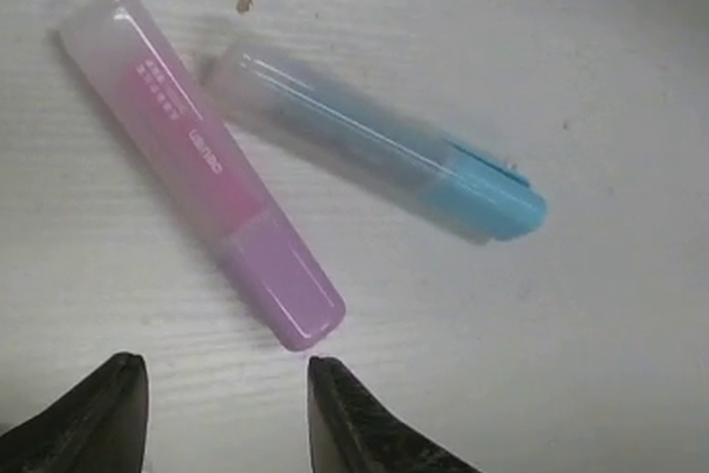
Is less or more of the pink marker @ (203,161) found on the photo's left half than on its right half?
more
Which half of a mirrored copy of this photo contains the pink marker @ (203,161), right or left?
right
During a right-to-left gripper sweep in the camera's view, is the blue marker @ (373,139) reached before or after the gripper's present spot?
before
